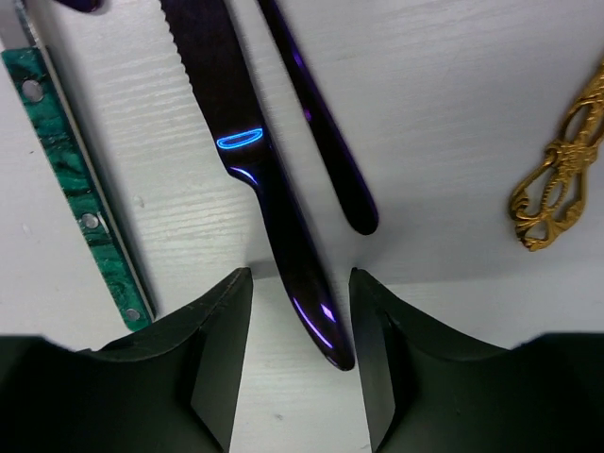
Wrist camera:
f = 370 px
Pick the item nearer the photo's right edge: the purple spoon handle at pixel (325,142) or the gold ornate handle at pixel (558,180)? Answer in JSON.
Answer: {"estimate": "the gold ornate handle"}
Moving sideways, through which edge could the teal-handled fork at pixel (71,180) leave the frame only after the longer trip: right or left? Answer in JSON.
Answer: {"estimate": "right"}
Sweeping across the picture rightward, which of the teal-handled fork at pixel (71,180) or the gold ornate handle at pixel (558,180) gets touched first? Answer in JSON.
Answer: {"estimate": "the teal-handled fork"}
